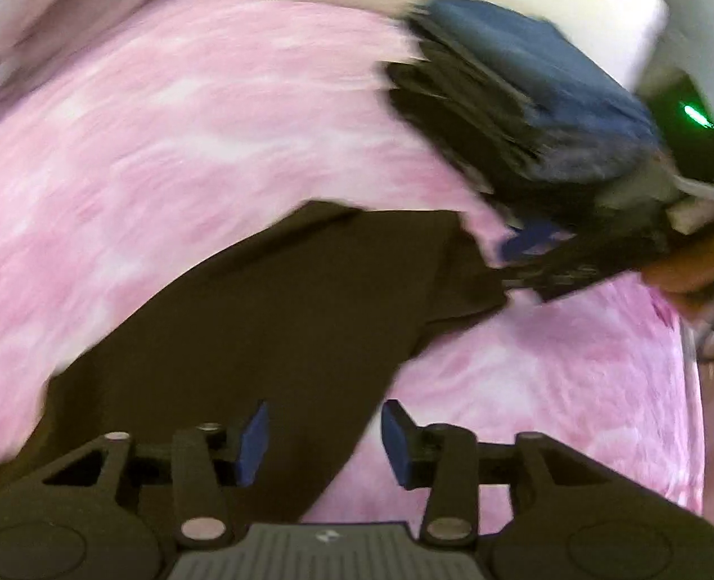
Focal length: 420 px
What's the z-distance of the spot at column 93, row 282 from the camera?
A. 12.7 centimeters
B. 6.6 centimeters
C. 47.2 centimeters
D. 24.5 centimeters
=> D.
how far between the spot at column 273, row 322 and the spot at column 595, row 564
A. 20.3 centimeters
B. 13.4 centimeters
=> A.
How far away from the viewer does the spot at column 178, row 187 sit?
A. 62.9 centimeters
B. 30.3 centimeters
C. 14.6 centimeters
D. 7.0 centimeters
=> B.
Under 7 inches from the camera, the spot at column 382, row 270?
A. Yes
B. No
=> B.
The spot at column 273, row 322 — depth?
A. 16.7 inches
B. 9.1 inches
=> B.
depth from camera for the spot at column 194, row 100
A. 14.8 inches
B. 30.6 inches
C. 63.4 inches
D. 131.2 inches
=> A.
